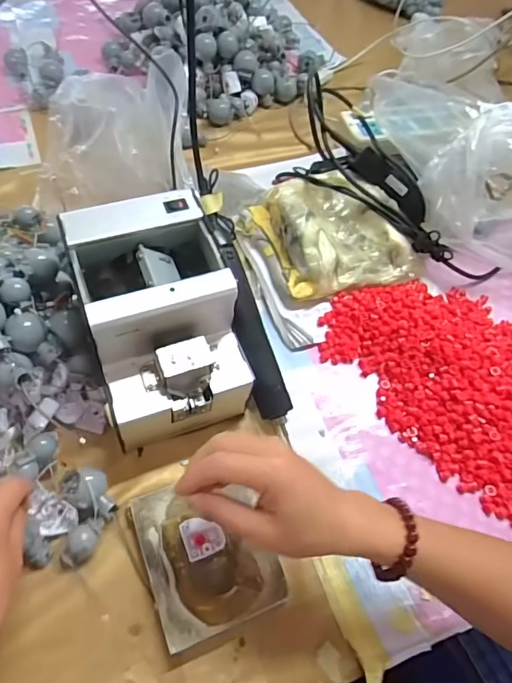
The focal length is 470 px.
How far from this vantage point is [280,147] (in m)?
0.745

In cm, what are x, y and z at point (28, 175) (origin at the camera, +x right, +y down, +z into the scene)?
(-32.3, -23.6, 64.0)

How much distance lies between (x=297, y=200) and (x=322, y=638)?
1.459ft

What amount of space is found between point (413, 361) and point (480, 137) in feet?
0.906

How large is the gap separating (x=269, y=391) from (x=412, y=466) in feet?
0.536

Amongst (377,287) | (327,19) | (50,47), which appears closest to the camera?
(377,287)

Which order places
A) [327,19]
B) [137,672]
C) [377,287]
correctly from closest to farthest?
[137,672]
[377,287]
[327,19]

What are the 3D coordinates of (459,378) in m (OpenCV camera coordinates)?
(0.214, 0.038, 0.520)

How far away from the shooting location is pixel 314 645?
400 mm

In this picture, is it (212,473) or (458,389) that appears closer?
(212,473)

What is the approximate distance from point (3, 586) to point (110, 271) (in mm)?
265

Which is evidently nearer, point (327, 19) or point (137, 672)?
point (137, 672)

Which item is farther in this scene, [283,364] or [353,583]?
[283,364]

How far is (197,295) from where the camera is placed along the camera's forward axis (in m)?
0.379

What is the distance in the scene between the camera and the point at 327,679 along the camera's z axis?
389 mm

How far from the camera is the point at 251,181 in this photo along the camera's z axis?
2.106ft

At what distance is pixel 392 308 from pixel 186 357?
276 millimetres

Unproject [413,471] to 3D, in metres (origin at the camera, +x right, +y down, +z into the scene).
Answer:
(0.156, 0.129, 0.494)

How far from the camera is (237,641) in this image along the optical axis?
39.4 cm

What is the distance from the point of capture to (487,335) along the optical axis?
0.574m

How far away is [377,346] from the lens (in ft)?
1.789

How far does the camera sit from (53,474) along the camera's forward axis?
16.54 inches

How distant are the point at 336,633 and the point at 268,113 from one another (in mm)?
726
